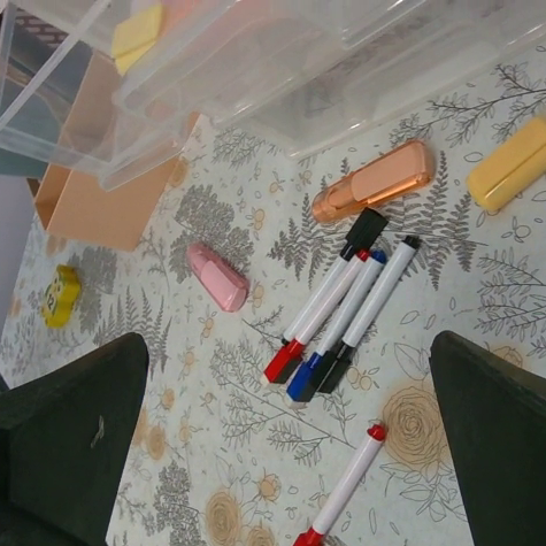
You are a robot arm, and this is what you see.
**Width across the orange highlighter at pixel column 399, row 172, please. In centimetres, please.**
Roughly 2.4 centimetres.

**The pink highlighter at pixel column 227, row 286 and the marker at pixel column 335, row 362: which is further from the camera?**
The more distant is the pink highlighter.

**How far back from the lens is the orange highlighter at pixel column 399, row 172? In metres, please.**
0.279 metres or so.

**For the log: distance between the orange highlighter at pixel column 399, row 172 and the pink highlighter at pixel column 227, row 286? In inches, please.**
It's about 6.2 inches.

